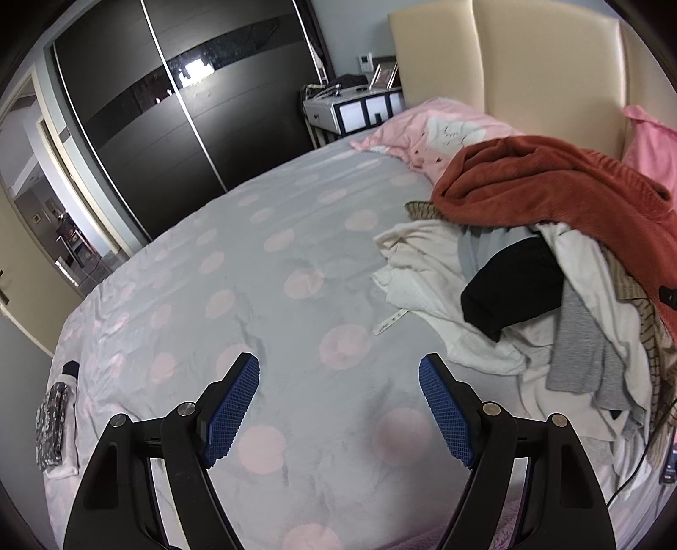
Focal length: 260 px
Taking depth into account, the rust-red sweater at 550,186 and the grey dotted bedsheet at 275,262 are forty-eight centimetres apart.
Straight-line distance, the spot at 420,312 to the spot at 366,192: thirty-six centimetres.
In the comparison between the rust-red sweater at 550,186 and the grey dotted bedsheet at 275,262, the closer to the camera is the rust-red sweater.
From the camera's viewpoint, the closer of the spot at 169,453 and the spot at 443,383 is the spot at 169,453.
Of the spot at 420,312 and the spot at 366,192, the camera is closer to the spot at 420,312.
In the real scene, the spot at 443,383 and the spot at 296,239 are separated by forty-nine centimetres, point to point.
Depth comparison of the spot at 207,90 and the spot at 296,239: the farther is the spot at 207,90.
